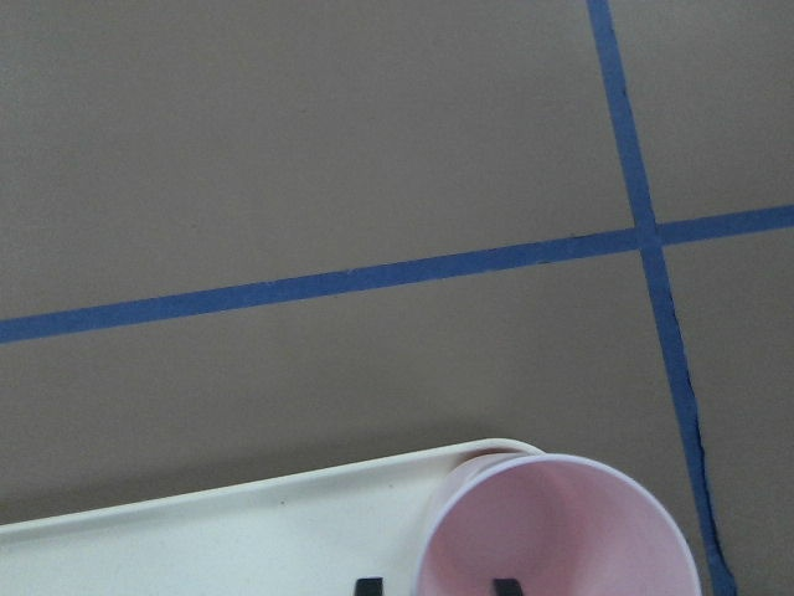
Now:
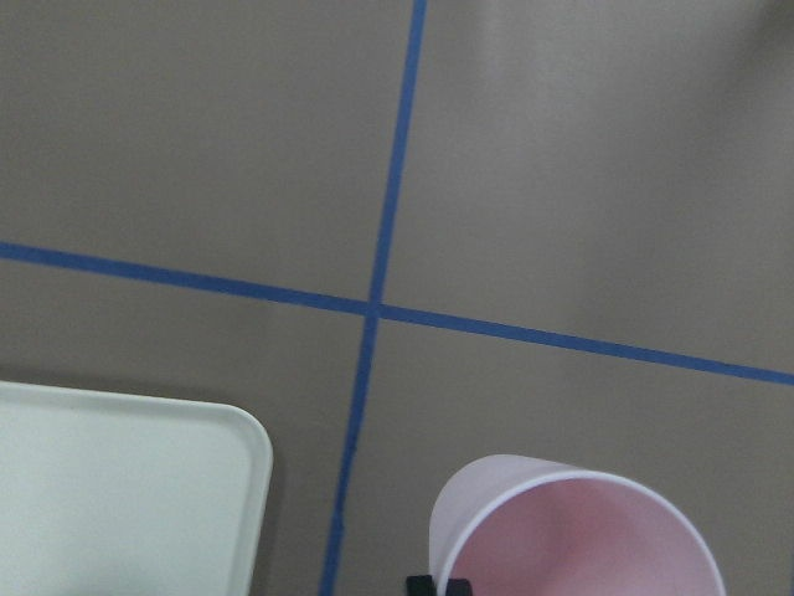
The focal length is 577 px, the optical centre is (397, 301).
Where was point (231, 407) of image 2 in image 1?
[498, 440]
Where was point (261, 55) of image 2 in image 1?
out of view
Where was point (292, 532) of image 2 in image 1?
out of view
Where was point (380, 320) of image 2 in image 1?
[665, 249]
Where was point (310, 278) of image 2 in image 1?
[542, 221]
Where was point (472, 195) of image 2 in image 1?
[735, 19]
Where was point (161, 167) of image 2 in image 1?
[292, 137]
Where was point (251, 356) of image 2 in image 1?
[498, 359]
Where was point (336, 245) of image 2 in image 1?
[562, 160]
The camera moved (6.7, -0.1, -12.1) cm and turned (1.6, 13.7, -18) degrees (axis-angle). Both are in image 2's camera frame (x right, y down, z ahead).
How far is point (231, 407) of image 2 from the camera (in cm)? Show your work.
Same point in image 1: (498, 440)
Lens distortion: small
Without the rotation = (498, 440) rotated by (-1.6, -13.7, 18) degrees = (311, 459)
Disparity in x = 311 − 231 = 80 px
Pixels from centre = 311 − 397 = -86 px
Depth = (focal length × move right − pixels from centre × move ahead) ÷ disparity = (577 × 6.7 − (-86) × (-12.1)) ÷ 80 = (3865.9 − 1040.6) ÷ 80 = 2825.3 ÷ 80 = 35.3 cm
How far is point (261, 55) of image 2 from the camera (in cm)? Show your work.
Same point in image 1: out of view, so can't triangulate
Depth by eye ≈ 39.1 cm
